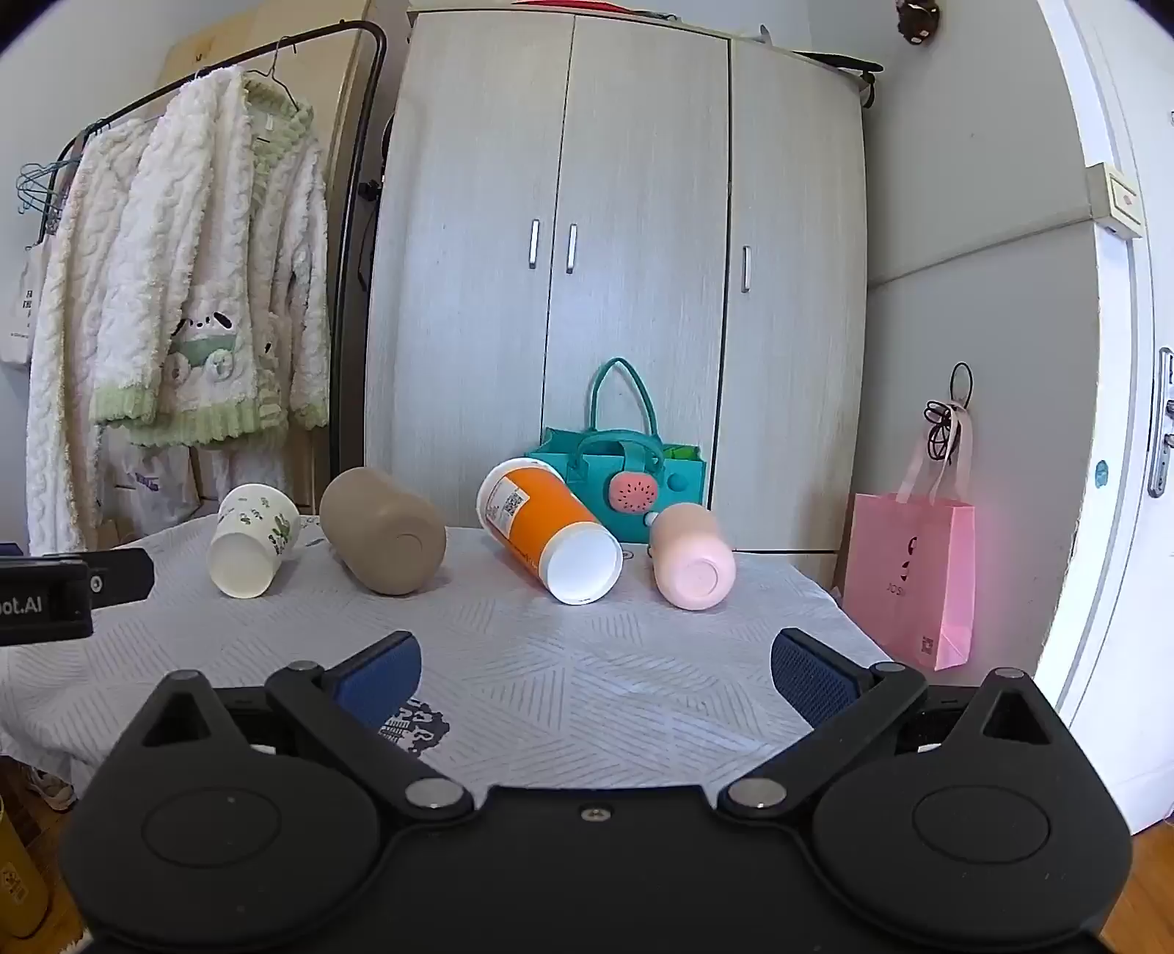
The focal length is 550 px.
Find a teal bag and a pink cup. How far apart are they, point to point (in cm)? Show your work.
Teal bag: pixel (625, 475), depth ≈ 85.1 cm
Pink cup: pixel (695, 571), depth ≈ 38.0 cm
Offset in the image plane ≈ 10.1 cm
Depth offset = 85.1 − 38.0 = 47.1 cm
Total distance = √(offset in the image plane² + depth offset²) = √(10.1² + 47.1²) = 48.2 cm
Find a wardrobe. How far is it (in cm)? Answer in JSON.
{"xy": [596, 187], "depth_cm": 94.0}
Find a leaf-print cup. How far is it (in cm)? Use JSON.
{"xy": [258, 521], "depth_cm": 33.8}
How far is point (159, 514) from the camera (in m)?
1.055
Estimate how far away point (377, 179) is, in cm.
111.7
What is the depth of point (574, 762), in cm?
21.7
